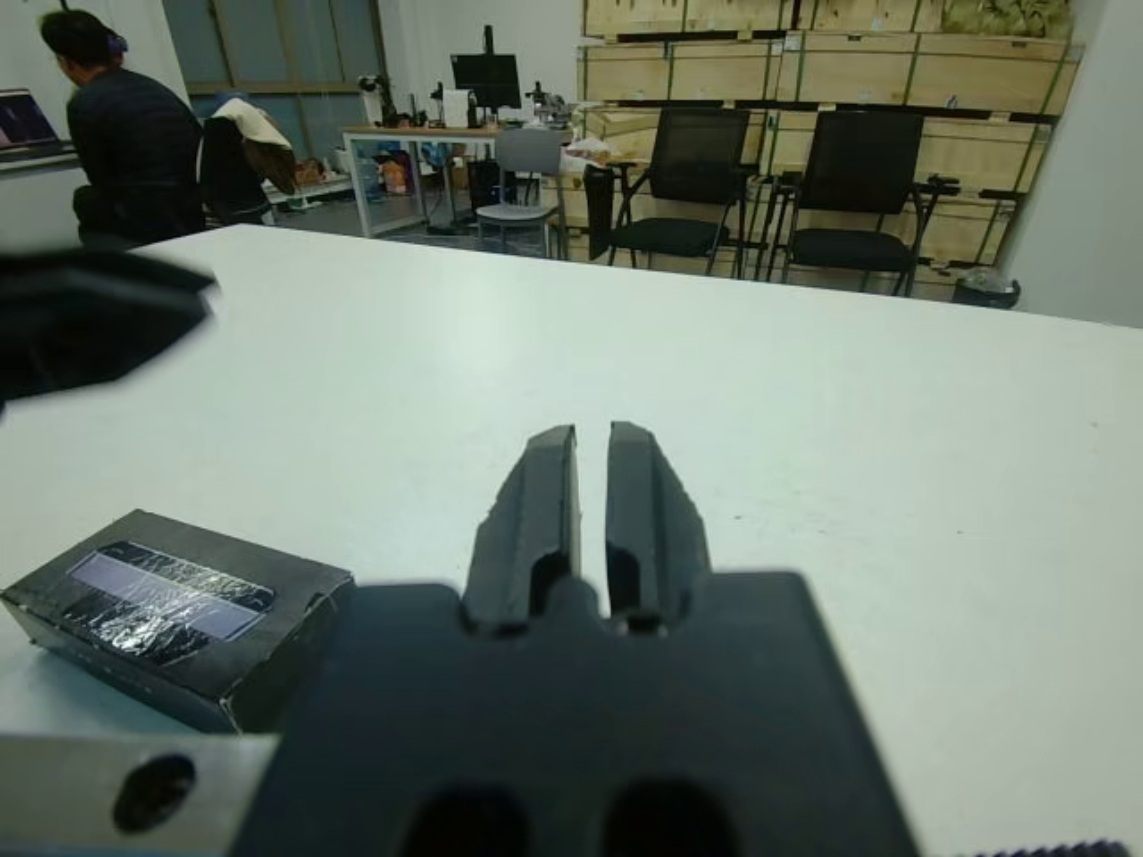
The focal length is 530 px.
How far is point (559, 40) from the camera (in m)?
3.787
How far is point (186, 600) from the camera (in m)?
0.184
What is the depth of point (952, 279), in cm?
241.5
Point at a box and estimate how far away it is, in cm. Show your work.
Location: (204, 624)
Opposite edges: (127, 692), (207, 530)
Apparent span = sqrt((207 - 127)^2 + (692 - 530)^2) = 181 px
Actual span ≈ 6.1 cm
Depth = focal length * actual span / apparent span = 530 * 6.1 / 181 = 17.9 cm
